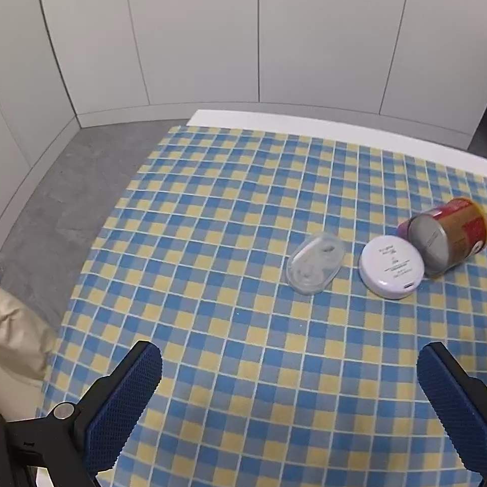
the white lid at [392, 270] measured width:
2 inches
camera depth of the white lid at [392, 270]:
10 inches
